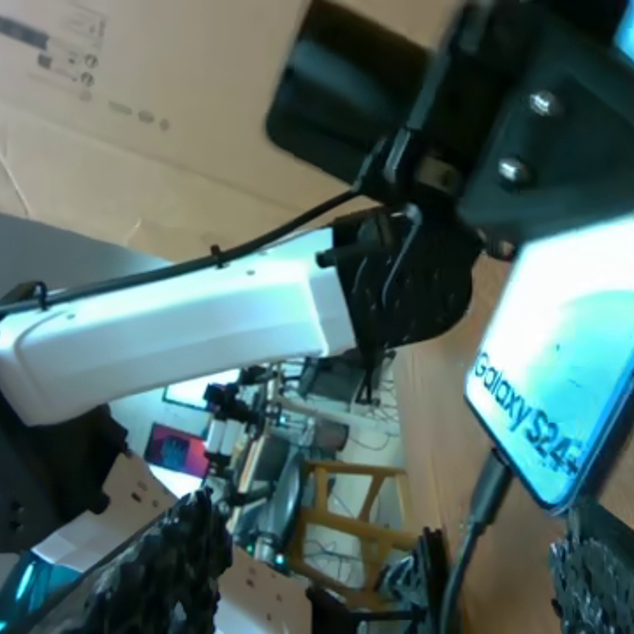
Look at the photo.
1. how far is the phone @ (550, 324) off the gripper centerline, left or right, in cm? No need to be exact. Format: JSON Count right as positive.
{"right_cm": 4}
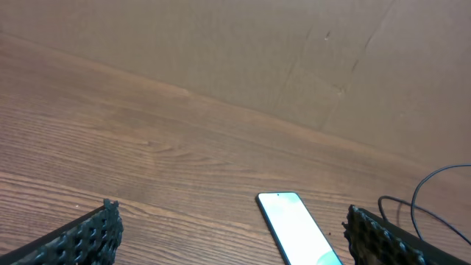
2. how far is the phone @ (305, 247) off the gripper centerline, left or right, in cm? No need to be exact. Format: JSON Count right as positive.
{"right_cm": 9}
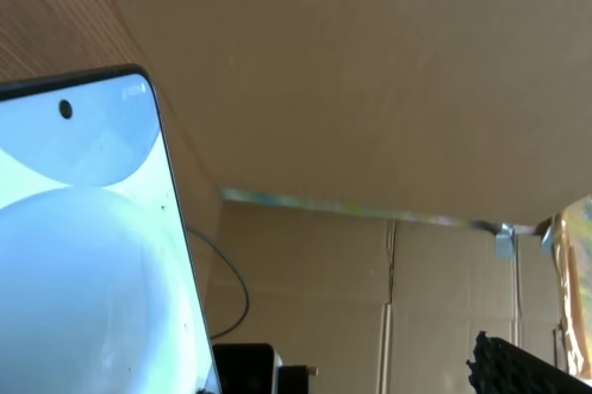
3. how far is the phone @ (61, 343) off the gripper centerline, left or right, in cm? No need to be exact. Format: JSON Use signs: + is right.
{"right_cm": -4}
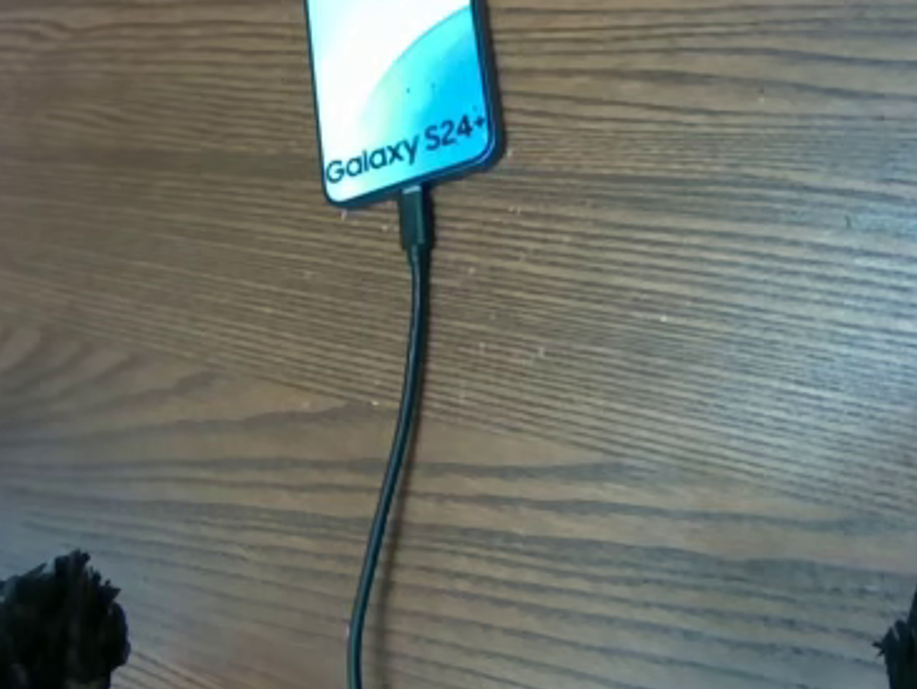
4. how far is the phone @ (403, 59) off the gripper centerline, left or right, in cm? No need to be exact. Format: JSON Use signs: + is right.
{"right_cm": -4}
